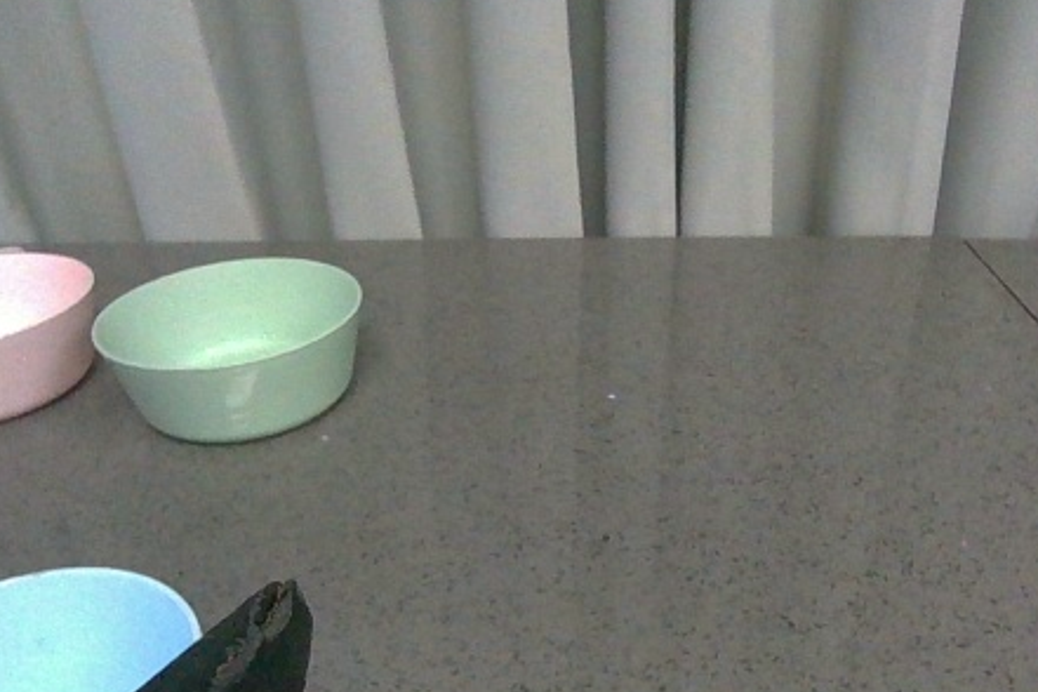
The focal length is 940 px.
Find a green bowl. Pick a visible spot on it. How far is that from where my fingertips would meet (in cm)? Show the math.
Where the fingertips would meet: at (658, 600), depth ~ 10.0 cm
Green bowl: at (231, 373), depth ~ 37.7 cm
Ahead = object depth - fingertip depth = 37.7 - 10.0 = 27.7 cm
Right of the fingertips ~ -15.0 cm
Down from the fingertips ~ -2.9 cm
Straight-line distance = sqrt(ahead**2 + right**2 + down**2) = sqrt(27.7**2 + (-15.0)**2 + (-2.9)**2) = 31.6 cm
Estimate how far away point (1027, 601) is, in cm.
31.7
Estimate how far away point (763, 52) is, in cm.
55.5
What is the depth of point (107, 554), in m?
0.34
